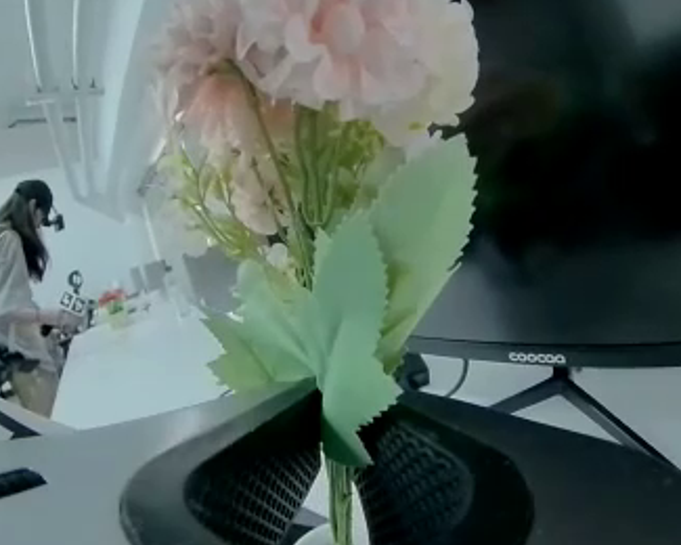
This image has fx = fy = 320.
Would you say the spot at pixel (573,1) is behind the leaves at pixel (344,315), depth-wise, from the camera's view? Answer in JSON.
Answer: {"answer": true}
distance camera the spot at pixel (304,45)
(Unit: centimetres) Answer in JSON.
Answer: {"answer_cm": 7.6}
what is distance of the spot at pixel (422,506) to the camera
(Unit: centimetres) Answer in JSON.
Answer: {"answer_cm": 7.5}
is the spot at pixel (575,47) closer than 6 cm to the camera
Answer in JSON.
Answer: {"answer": false}
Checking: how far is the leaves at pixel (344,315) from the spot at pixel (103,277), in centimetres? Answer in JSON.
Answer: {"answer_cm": 364.5}
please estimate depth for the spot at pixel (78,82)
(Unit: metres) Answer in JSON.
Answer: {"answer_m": 1.112}
